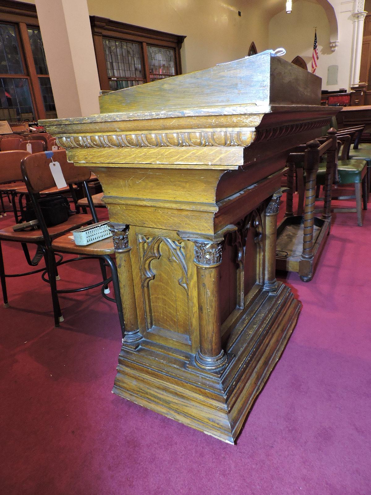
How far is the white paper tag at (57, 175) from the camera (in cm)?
168.8
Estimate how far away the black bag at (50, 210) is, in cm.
204.9
